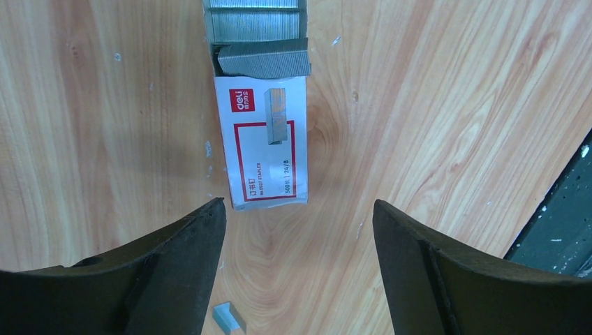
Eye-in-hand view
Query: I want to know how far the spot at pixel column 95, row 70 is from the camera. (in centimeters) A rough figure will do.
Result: Roughly 13 cm from the viewpoint.
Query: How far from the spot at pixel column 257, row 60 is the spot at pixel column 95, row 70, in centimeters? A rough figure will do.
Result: About 7 cm apart.
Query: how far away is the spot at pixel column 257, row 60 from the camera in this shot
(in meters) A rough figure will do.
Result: The spot at pixel column 257, row 60 sits about 0.12 m away.
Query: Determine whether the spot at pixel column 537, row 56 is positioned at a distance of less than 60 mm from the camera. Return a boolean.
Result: False
